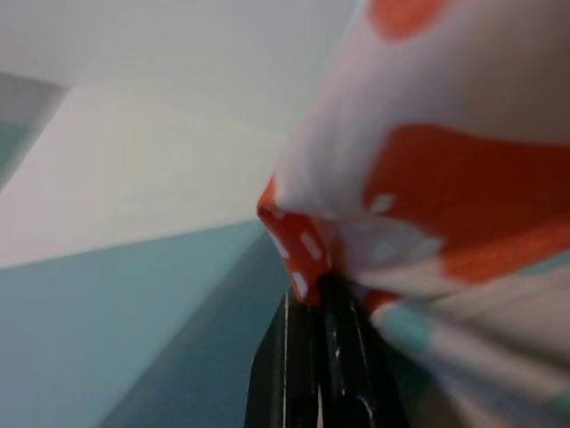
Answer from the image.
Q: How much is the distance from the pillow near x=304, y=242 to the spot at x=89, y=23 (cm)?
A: 89.1 cm
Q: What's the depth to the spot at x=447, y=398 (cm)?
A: 7.3 cm
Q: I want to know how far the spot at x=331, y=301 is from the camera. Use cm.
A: 7.9 cm
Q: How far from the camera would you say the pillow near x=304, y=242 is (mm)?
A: 82 mm
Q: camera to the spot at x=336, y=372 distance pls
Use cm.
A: 7.2 cm
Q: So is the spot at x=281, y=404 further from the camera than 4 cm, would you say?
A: yes
